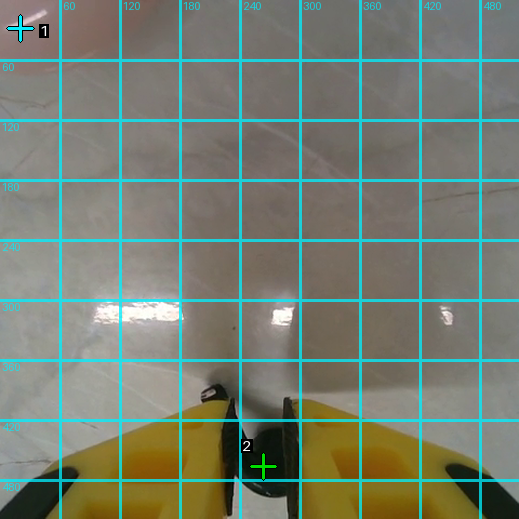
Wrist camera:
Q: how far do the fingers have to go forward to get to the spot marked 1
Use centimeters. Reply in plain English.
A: 1.1 cm.
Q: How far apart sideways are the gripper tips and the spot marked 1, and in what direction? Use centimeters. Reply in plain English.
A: Roughly 4.0 cm to the left for the spot marked 1.
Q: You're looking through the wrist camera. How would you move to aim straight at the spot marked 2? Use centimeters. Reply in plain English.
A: 0.1 cm to the right and 1.6 cm down, then it's aligned.
